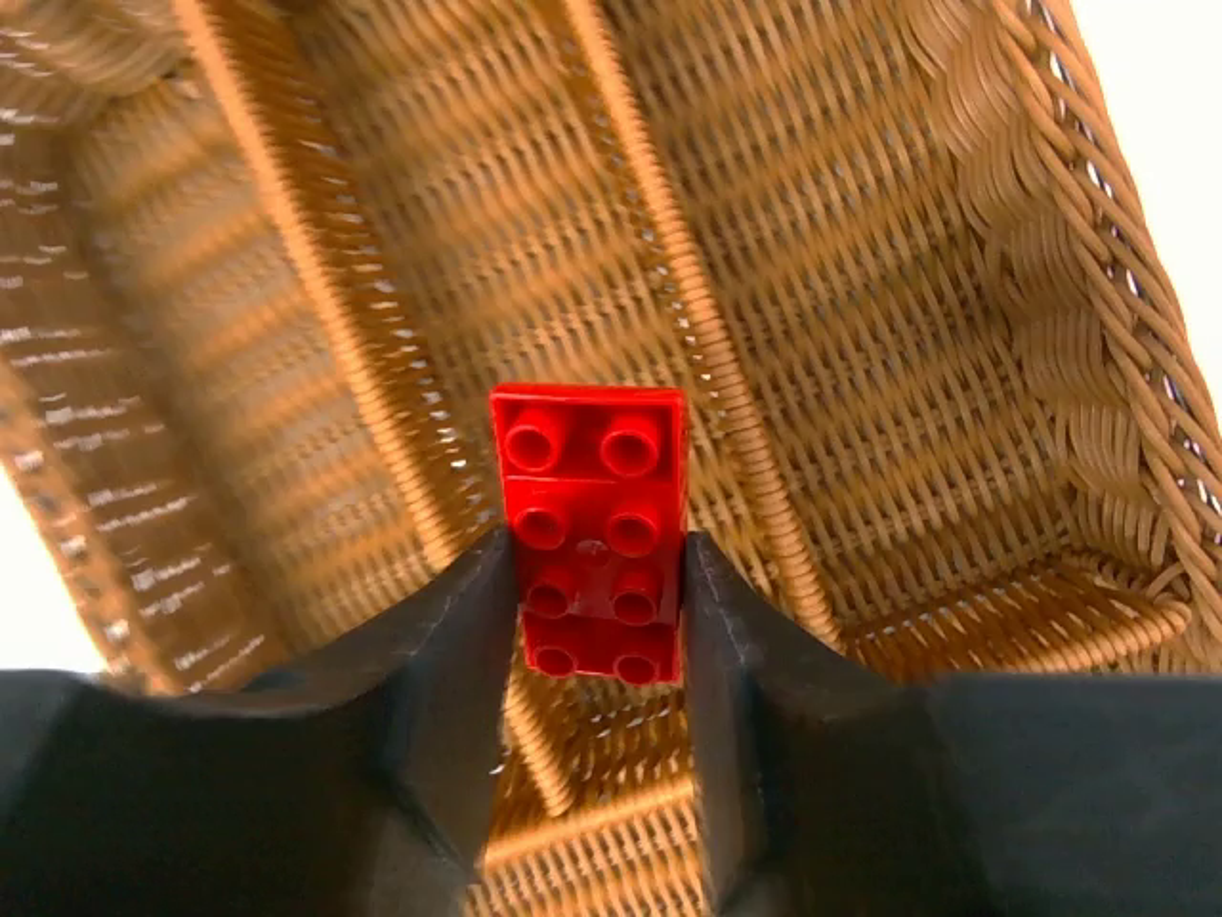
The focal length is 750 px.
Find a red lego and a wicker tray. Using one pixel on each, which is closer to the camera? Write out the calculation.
Red lego: at (592, 457), depth ≈ 13.3 cm
Wicker tray: at (298, 224), depth ≈ 18.8 cm
Compare the depths: 13.3 < 18.8
Closer to the camera: red lego
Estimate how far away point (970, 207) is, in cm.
22.1
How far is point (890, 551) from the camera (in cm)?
24.1
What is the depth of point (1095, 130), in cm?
17.5
